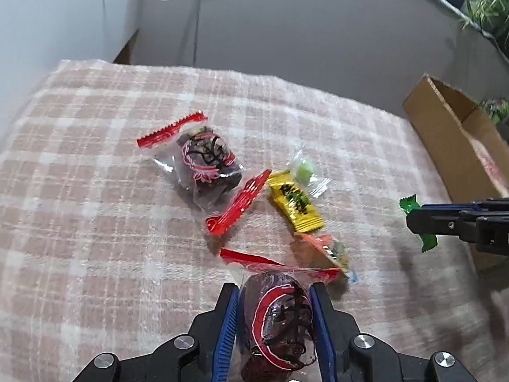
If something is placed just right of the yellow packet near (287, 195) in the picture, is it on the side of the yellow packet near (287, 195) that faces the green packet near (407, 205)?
yes
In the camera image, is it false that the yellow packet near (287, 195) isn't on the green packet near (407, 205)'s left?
yes
